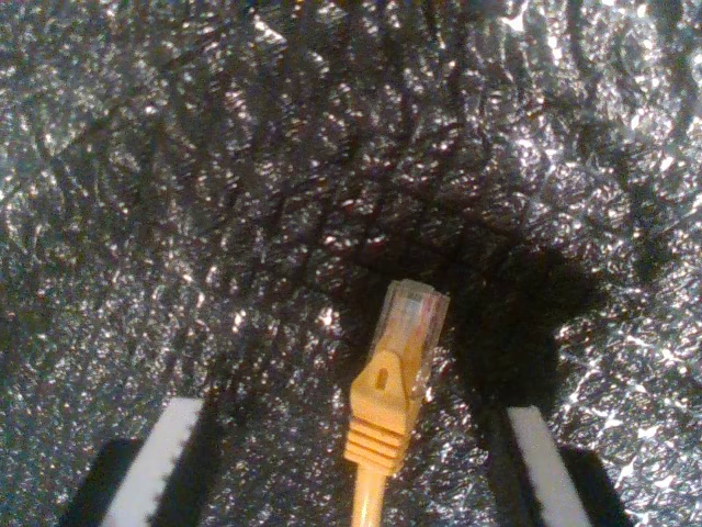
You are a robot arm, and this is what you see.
From the look of it, the spot at pixel [431, 300] is 5.1 in from the camera.
In the depth comparison of the spot at pixel [103, 345] and the spot at pixel [534, 201], the closer one is the spot at pixel [534, 201].
Going straight from the spot at pixel [13, 32] to the spot at pixel [575, 422] covers 5.3 in.
From the spot at pixel [493, 343] to the spot at pixel [534, 201] it is 1.2 in.
In the real scene, the spot at pixel [431, 300] and the spot at pixel [103, 345] are separated by 2.9 in, point to point.
In this image, the depth of the spot at pixel [575, 422] is roughly 5.5 in.
The camera's distance to the spot at pixel [429, 304] comes out to 5.1 in.
The z-distance from the camera to the spot at pixel [13, 32] is 5.0 in.
